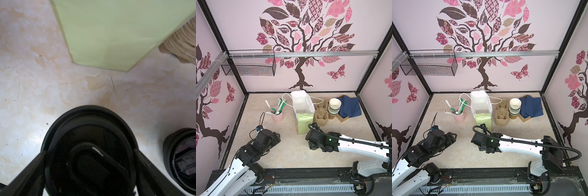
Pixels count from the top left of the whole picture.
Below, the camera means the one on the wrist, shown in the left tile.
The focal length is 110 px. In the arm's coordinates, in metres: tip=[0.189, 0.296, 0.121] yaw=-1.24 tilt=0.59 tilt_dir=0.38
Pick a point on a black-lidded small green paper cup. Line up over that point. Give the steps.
Black-lidded small green paper cup: pixel (86, 125)
Going straight down, the gripper lands at: (88, 155)
Offset right in the picture ≈ -0.001 m
Offset up in the picture ≈ 0.025 m
Picture right, in the arm's axes = (cos(yaw), sin(yaw)) = (cos(-1.24), sin(-1.24)) = (0.325, -0.946)
Picture up, in the arm's axes = (-sin(yaw), cos(yaw)) = (0.946, 0.325)
Move = offset right · picture right + offset up · picture up = -0.001 · (0.325, -0.946) + 0.025 · (0.946, 0.325) = (0.023, 0.009) m
Goal = tip + move = (0.189, 0.296) + (0.023, 0.009) = (0.212, 0.305) m
Distance to move = √(0.023² + 0.009²) = 0.025 m
Lined up before moving (within 0.02 m)? 0.025 ≥ 0.02, so no
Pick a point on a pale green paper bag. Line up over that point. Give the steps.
Pale green paper bag: pixel (106, 30)
Going straight down, the gripper lands at: (88, 155)
Offset right in the picture ≈ 0.017 m
Offset up in the picture ≈ 0.103 m
Picture right, in the arm's axes = (cos(yaw), sin(yaw)) = (cos(-1.24), sin(-1.24)) = (0.325, -0.946)
Picture up, in the arm's axes = (-sin(yaw), cos(yaw)) = (0.946, 0.325)
Move = offset right · picture right + offset up · picture up = 0.017 · (0.325, -0.946) + 0.103 · (0.946, 0.325) = (0.103, 0.017) m
Goal = tip + move = (0.189, 0.296) + (0.103, 0.017) = (0.292, 0.313) m
Distance to move = √(0.103² + 0.017²) = 0.104 m
Lined up before moving (within 0.02 m)? 0.104 ≥ 0.02, so no
